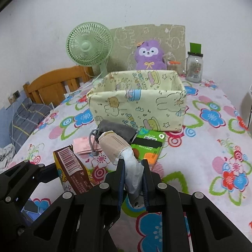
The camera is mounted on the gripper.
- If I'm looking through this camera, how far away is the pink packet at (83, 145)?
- roughly 23.6 centimeters
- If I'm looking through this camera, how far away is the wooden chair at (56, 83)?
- roughly 80.7 centimeters
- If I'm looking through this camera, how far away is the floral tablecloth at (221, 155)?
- roughly 17.8 centimeters
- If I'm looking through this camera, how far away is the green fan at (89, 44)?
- roughly 38.8 centimeters
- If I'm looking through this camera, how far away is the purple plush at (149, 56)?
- roughly 46.9 centimeters
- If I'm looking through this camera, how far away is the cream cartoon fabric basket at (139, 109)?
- roughly 22.3 centimeters
